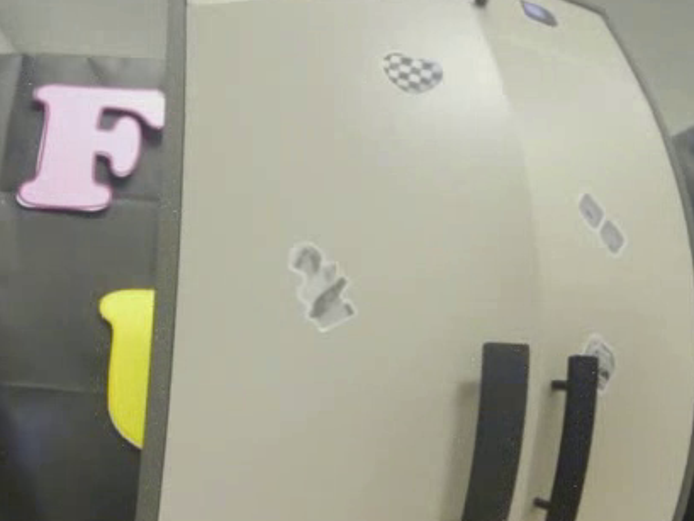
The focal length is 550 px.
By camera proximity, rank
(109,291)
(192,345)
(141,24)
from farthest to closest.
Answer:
(141,24) > (109,291) > (192,345)

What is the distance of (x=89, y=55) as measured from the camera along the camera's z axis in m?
1.069

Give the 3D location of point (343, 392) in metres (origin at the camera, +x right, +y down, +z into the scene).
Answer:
(0.001, 0.096, 0.350)

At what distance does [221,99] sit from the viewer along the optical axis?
0.394 meters

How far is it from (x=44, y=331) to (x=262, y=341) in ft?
2.117

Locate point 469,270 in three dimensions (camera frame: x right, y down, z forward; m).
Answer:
(0.090, 0.005, 0.388)

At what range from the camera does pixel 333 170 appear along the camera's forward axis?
1.282 ft

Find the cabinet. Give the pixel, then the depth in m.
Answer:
(362, 411), 0.349 m

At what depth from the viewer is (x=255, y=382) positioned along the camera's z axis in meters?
0.341

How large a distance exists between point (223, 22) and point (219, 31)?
0.040 feet

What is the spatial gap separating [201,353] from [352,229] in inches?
5.57

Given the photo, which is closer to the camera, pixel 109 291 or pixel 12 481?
pixel 12 481

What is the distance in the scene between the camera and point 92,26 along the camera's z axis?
87.49 inches

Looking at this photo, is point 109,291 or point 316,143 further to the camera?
point 109,291

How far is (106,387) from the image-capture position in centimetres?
82.7

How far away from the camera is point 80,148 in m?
0.962

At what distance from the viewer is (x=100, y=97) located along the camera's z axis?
3.361 feet

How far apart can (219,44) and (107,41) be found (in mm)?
2424
